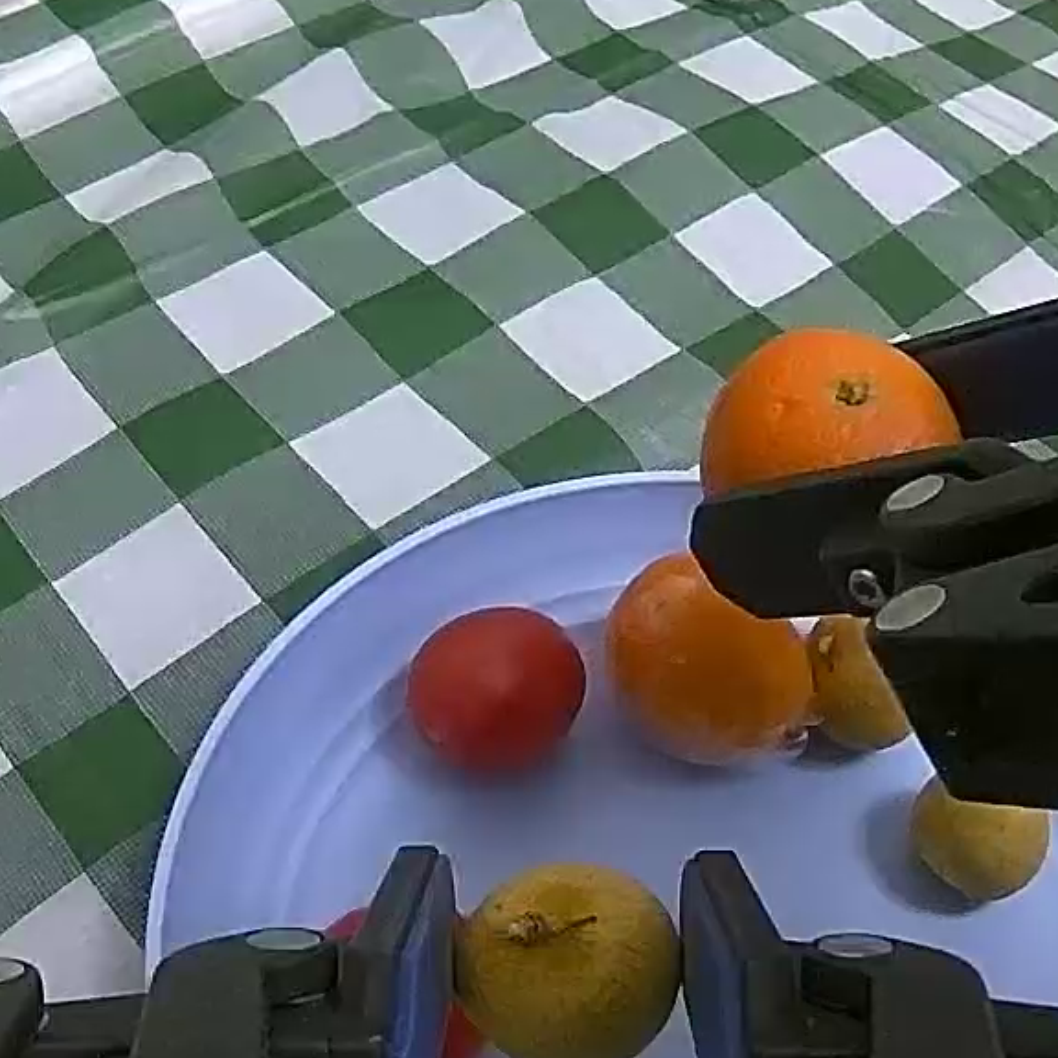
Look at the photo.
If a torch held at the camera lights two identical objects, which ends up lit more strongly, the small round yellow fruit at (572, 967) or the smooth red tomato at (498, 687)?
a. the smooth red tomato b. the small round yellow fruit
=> b
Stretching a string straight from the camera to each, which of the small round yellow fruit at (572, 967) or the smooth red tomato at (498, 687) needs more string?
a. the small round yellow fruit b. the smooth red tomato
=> b
